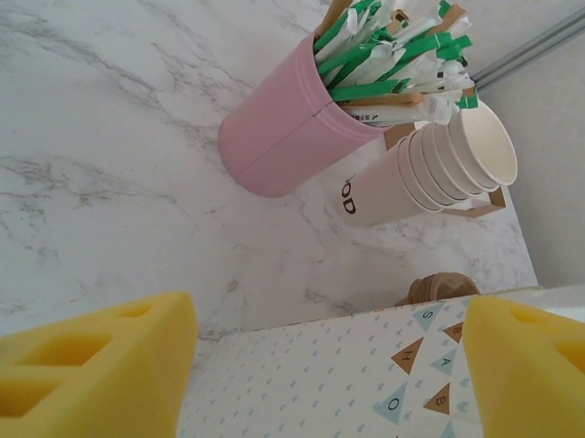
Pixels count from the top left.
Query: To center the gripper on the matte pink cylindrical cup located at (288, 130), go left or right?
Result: Left.
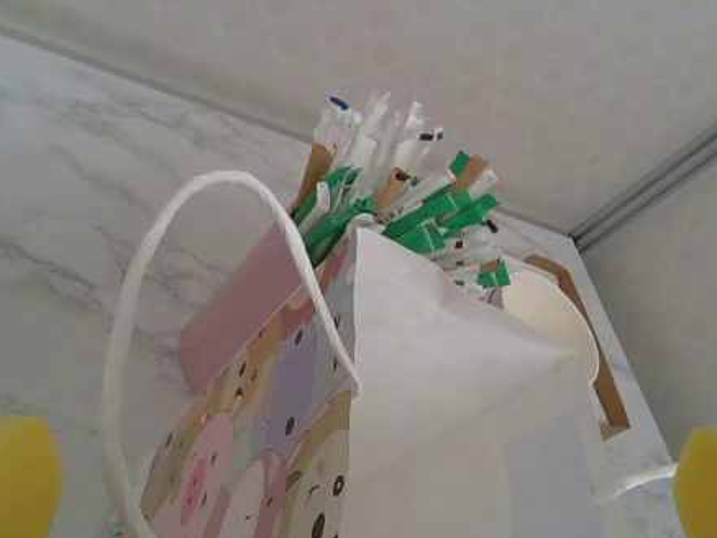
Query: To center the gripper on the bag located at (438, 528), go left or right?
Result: Right.
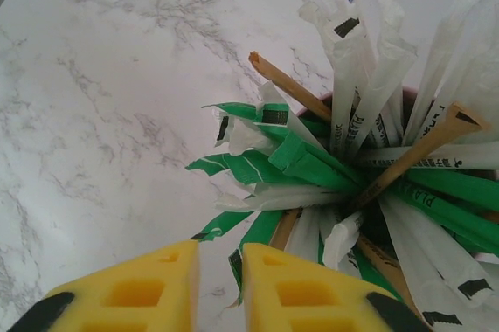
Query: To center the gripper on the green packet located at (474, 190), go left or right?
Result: Right.
